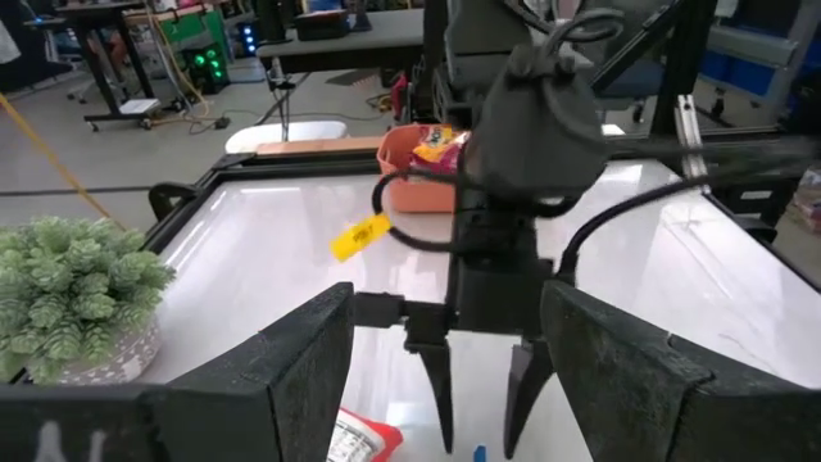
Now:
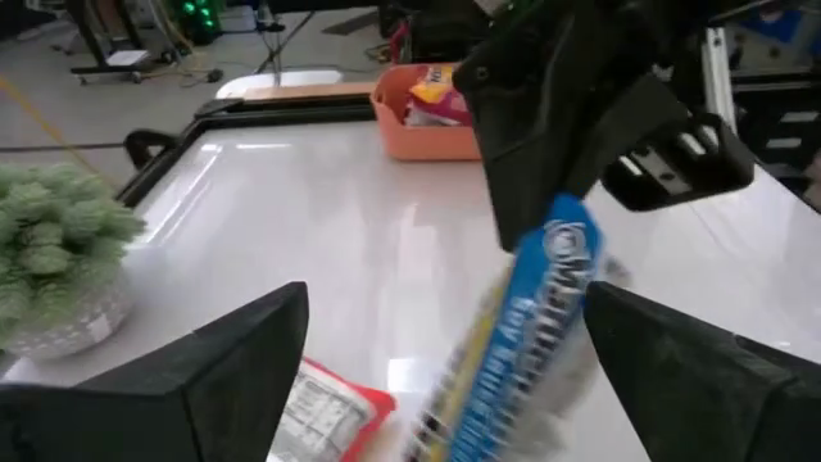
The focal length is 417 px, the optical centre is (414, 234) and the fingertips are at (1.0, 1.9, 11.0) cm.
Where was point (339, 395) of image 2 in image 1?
[352, 429]
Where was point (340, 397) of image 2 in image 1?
[353, 430]
